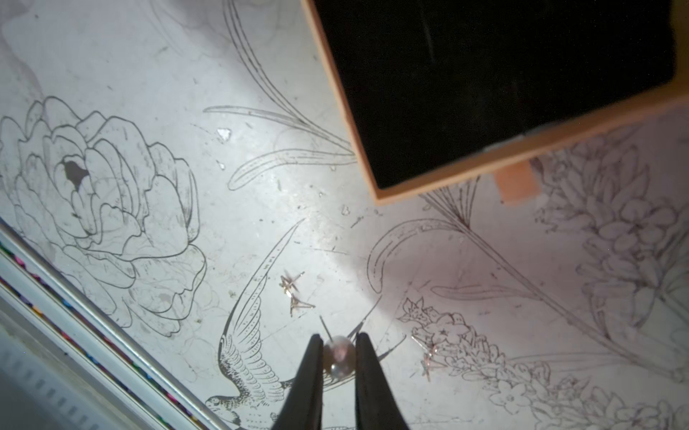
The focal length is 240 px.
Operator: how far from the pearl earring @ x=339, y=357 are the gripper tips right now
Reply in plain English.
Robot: Distance from the claw tips to the pearl earring @ x=339, y=357 is estimated at 0.3 cm.
